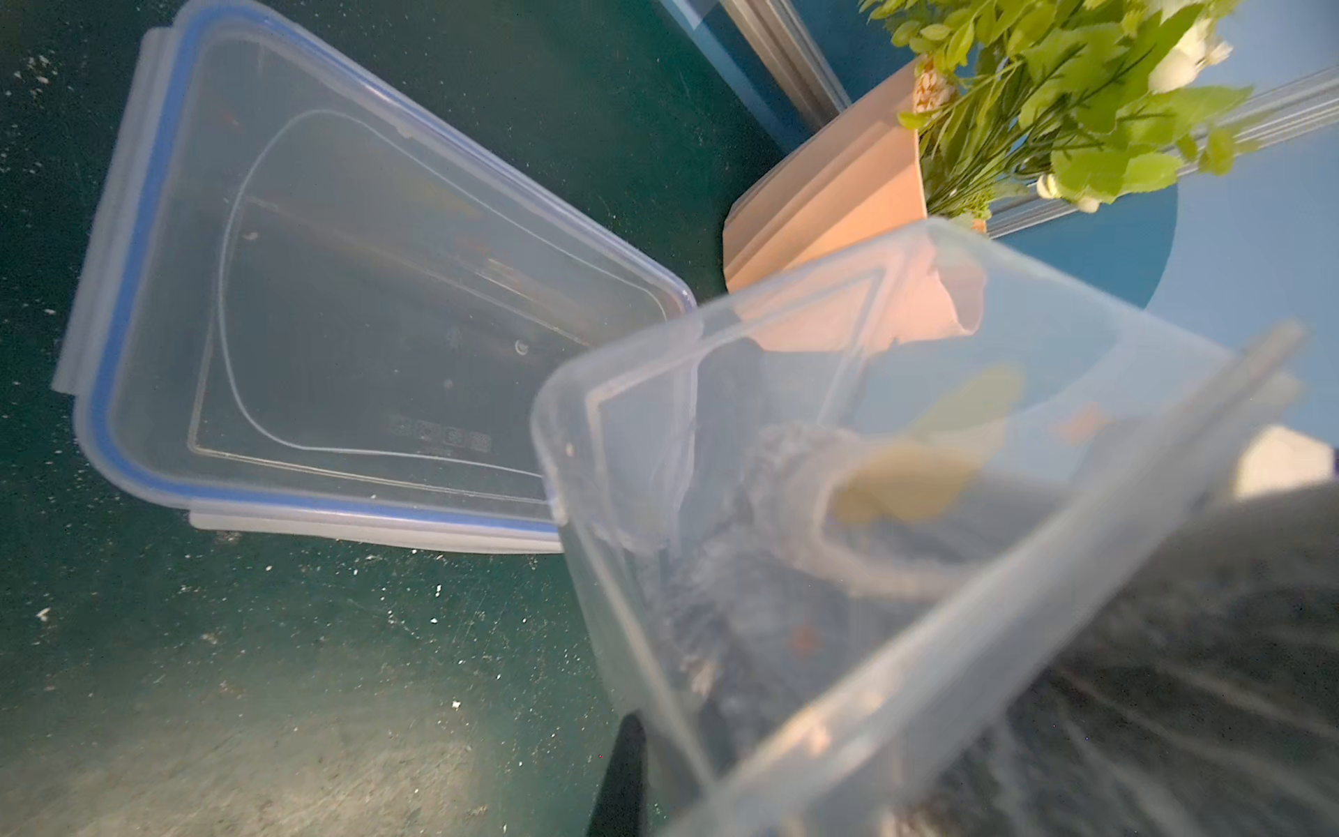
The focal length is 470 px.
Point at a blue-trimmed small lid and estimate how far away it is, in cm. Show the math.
Location: (341, 291)
Edge pixels: (222, 527), (445, 124)
Apparent size = √((445 − 222)² + (527 − 124)²) = 461 px
Real size ≈ 22.6 cm
Distance = focal length × real size / apparent size = 470 × 22.6 / 461 = 23.0 cm
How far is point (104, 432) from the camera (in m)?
0.177
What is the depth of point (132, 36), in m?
0.188
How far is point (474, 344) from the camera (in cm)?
27.7
